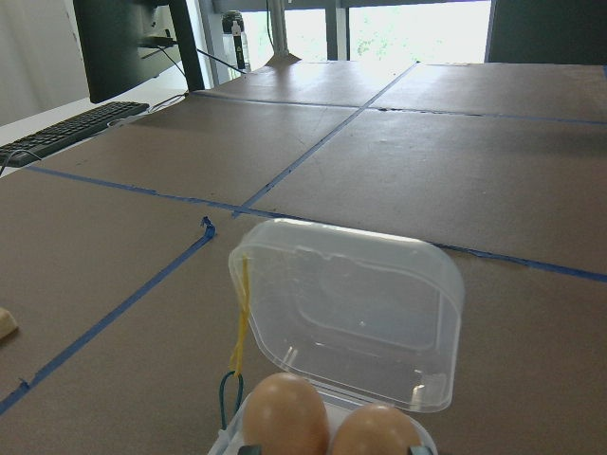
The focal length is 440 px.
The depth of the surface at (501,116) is 71 cm.
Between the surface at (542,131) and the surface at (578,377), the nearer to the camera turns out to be the surface at (578,377).
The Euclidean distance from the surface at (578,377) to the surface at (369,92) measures 72 cm.
